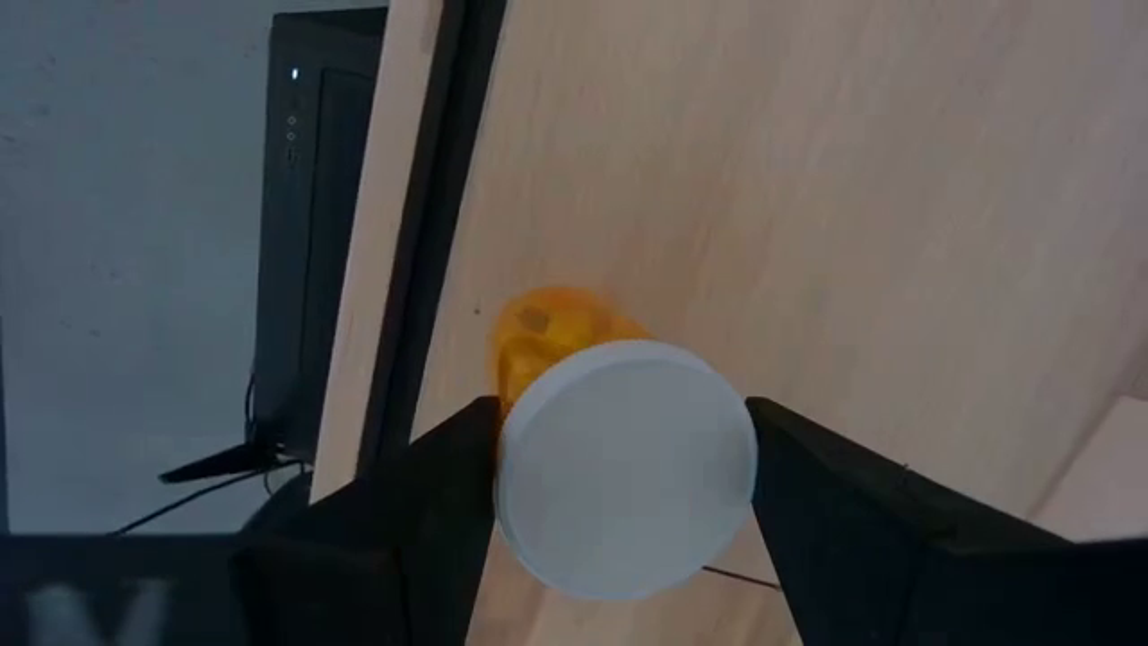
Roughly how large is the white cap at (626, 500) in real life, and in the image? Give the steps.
Actual span ≈ 4.3 cm
Edge pixels: (626, 341), (626, 598)
Span in the image = 598 - 341 = 257 px
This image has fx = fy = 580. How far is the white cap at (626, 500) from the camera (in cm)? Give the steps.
Depth = focal length * actual span / span in the image = 580 * 4.3 / 257 = 9.7 cm
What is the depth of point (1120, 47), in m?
0.140
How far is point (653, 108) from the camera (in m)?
0.148
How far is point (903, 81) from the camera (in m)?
0.144
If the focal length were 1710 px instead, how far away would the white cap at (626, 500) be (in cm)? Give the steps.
Depth = focal length * actual span / span in the image = 1710 * 4.3 / 257 = 28.6 cm
